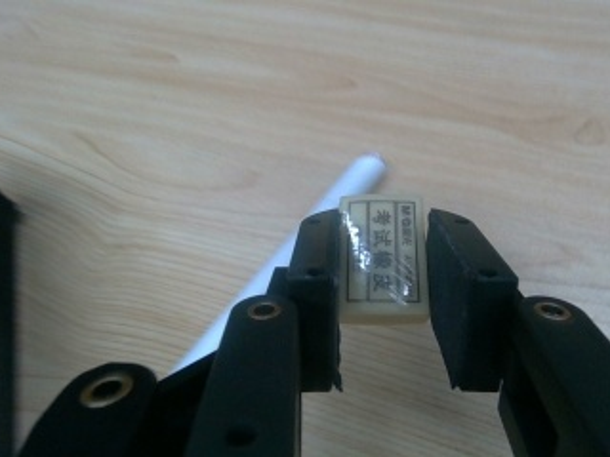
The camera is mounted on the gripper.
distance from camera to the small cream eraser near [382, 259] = 10.2 cm
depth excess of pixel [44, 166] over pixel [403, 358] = 6.7 cm
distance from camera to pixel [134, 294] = 16.5 cm
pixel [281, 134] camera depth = 18.9 cm
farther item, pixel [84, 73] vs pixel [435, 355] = pixel [84, 73]
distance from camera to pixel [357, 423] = 13.0 cm
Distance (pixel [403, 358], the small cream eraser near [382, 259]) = 5.2 cm
